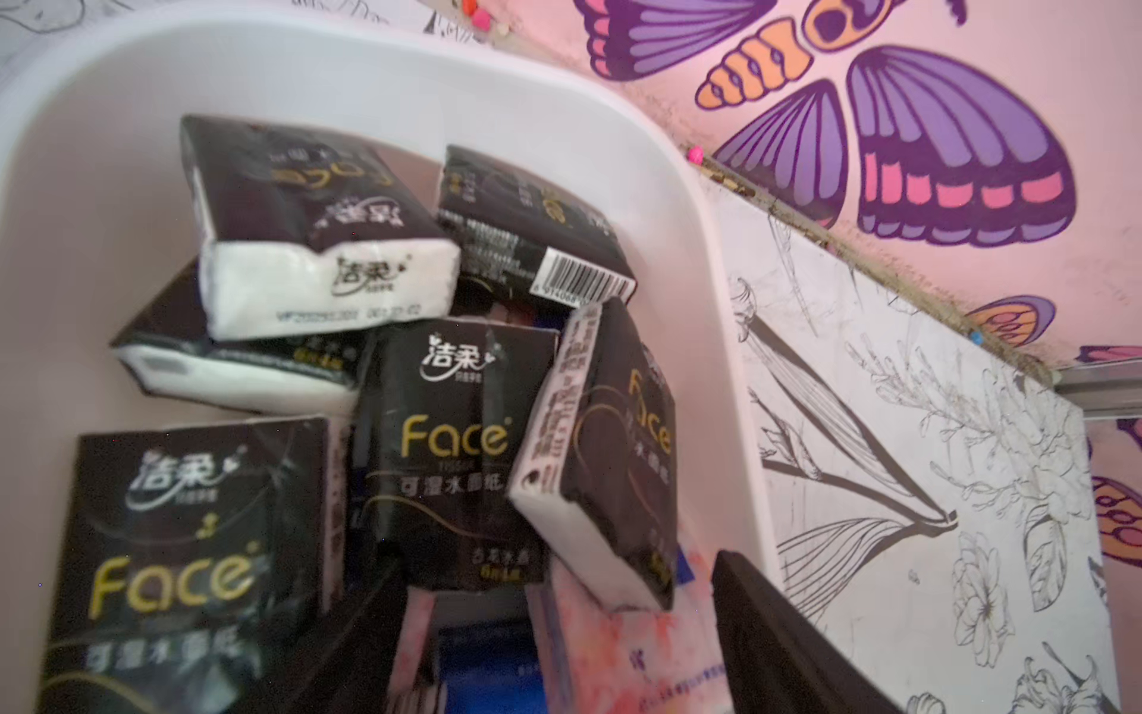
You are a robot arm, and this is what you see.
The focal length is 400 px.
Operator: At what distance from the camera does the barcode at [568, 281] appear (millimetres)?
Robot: 119 mm
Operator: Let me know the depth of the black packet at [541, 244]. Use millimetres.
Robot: 113 mm
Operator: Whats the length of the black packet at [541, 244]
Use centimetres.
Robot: 6.1 cm
